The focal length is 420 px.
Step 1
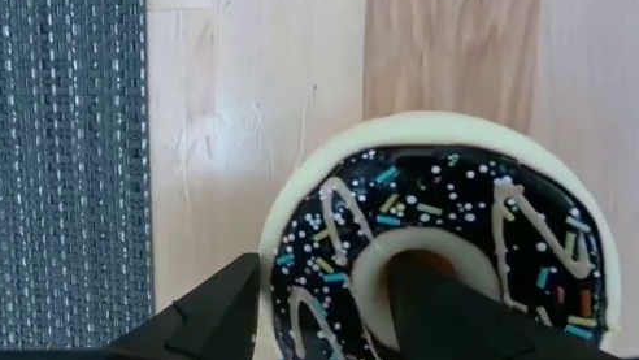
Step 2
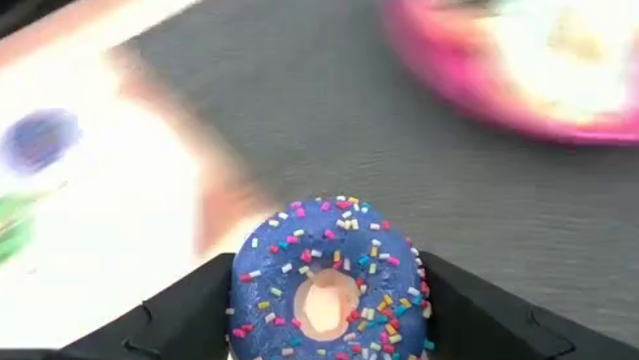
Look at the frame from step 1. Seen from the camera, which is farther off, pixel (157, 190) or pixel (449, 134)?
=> pixel (157, 190)
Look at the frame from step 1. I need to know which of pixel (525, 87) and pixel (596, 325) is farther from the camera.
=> pixel (525, 87)
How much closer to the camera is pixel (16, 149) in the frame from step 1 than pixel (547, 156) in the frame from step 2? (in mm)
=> 116
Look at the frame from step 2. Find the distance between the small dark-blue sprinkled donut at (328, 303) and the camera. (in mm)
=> 93
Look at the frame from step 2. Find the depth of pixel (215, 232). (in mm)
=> 212
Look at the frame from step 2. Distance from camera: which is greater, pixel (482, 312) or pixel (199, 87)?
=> pixel (199, 87)
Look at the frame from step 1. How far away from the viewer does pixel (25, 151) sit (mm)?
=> 127
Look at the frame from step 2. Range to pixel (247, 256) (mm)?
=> 94
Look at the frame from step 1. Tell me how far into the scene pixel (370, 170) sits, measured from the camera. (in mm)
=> 92
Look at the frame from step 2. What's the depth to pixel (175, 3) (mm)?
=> 300
